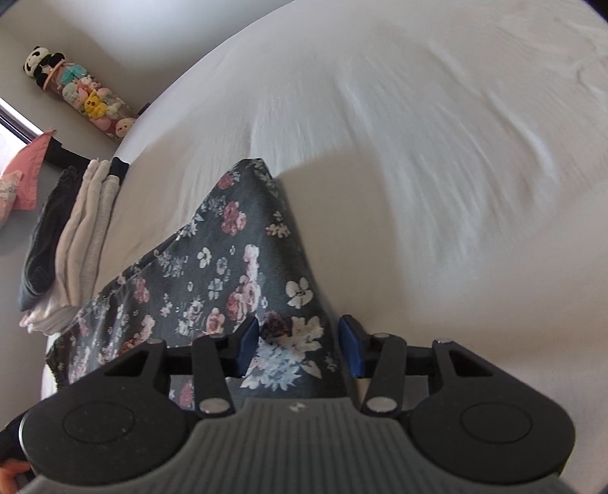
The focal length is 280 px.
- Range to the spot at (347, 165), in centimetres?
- Its depth is about 20.1 cm.
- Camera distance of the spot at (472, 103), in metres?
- The depth is 0.165 m.
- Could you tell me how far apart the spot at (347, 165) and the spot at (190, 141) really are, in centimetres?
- Estimated: 30.1 cm.
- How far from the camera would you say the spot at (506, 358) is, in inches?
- It's about 3.9 in away.
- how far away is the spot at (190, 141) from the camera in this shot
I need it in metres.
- Around 0.393 m.
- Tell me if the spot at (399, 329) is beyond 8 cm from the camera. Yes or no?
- yes
